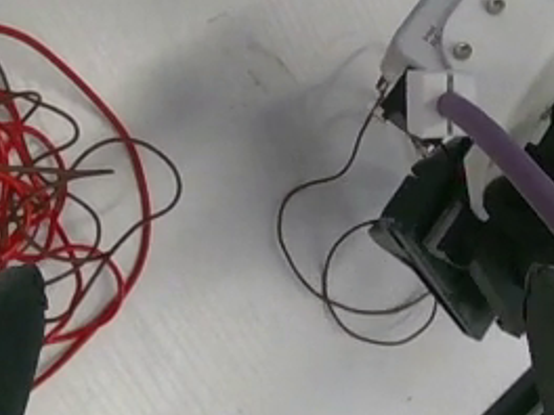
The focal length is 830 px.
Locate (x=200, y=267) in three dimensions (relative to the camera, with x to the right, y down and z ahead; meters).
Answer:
(-0.036, 0.028, 0.387)

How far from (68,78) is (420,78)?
17.3 centimetres

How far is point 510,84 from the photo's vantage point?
24.8 cm

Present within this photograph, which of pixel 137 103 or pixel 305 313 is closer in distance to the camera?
pixel 137 103

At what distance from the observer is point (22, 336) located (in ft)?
0.453

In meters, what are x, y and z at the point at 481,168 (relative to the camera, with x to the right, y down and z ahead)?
(0.068, -0.013, 0.273)

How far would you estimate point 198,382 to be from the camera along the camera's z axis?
388 mm

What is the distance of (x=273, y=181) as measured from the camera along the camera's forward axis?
40.4 cm

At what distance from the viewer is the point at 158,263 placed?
1.236ft

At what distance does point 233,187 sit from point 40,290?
24.5 cm

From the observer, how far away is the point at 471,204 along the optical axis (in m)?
0.287

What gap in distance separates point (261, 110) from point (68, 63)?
0.095 metres

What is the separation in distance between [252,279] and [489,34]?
19.0 centimetres

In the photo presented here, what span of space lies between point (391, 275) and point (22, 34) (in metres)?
0.222

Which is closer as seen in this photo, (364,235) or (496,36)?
(496,36)

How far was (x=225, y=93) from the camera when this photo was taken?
39.0cm

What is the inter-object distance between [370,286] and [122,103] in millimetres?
161

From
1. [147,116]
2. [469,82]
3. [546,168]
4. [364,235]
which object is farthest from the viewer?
[364,235]

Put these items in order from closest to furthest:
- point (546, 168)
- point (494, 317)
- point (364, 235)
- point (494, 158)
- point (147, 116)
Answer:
point (494, 158) < point (546, 168) < point (494, 317) < point (147, 116) < point (364, 235)

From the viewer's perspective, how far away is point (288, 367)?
0.411m

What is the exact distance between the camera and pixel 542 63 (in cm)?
25.0

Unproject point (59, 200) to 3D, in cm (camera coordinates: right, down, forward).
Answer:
(-9.0, -0.3, 34.3)
